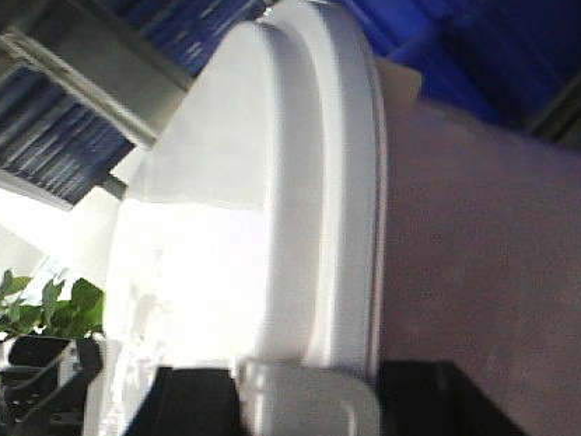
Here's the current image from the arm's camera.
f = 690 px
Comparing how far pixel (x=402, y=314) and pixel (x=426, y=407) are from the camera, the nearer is pixel (x=426, y=407).
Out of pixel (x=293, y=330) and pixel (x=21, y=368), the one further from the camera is pixel (x=21, y=368).
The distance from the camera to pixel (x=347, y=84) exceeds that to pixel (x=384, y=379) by 3 cm.
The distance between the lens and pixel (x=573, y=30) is 79 cm.
